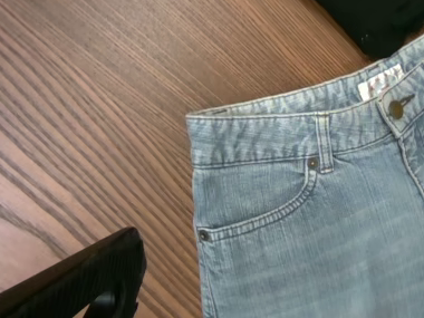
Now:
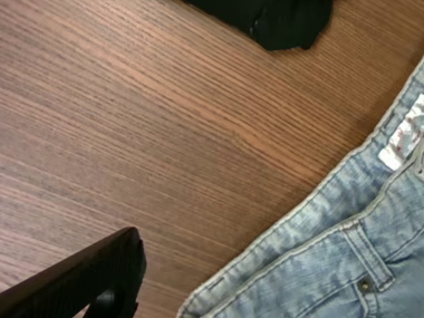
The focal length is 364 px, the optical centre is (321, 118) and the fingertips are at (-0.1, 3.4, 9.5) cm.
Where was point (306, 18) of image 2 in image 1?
[392, 40]
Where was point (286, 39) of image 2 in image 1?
[378, 49]
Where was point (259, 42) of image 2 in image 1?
[362, 48]
